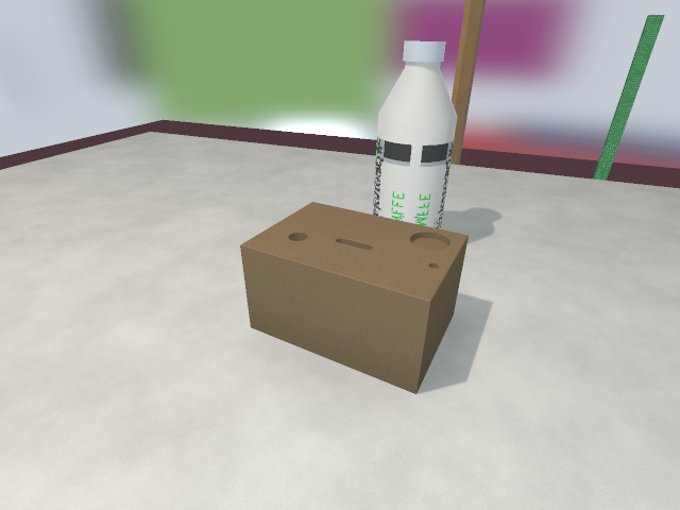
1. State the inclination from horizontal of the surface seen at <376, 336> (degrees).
90
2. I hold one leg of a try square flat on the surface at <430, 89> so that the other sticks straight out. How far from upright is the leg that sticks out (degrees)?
61
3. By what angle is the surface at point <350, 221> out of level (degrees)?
0
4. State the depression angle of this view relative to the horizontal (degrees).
29
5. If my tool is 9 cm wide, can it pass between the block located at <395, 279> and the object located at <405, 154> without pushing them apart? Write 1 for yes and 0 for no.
0
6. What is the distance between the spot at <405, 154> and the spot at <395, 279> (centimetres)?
14
